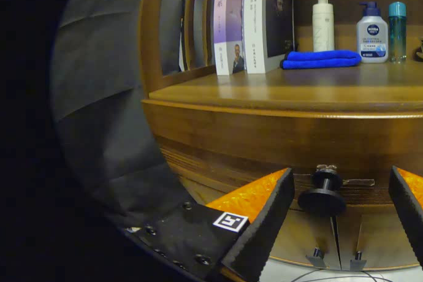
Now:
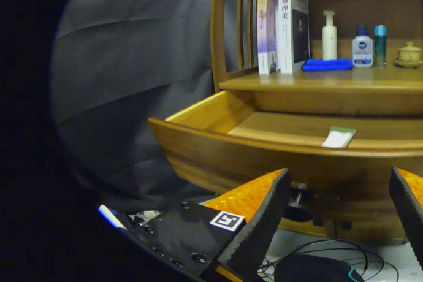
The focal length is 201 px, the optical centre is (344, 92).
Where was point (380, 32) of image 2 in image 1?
[397, 11]
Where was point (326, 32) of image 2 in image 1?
[318, 11]
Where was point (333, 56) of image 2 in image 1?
[330, 46]
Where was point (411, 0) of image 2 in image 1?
out of view
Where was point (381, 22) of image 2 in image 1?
[393, 2]
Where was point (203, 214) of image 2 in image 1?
on the gripper
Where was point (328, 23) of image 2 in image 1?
out of view
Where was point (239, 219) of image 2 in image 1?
on the gripper
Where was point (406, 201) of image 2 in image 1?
on the gripper
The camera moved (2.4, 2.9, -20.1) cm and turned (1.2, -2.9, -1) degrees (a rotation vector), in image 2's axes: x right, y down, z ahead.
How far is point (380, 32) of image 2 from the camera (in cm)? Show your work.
Match in image 1: (397, 11)
Lens distortion: too large to triangulate
Depth ≈ 55.9 cm
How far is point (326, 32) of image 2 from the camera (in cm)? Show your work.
Match in image 1: (318, 11)
Lens distortion: too large to triangulate
Depth ≈ 58.1 cm
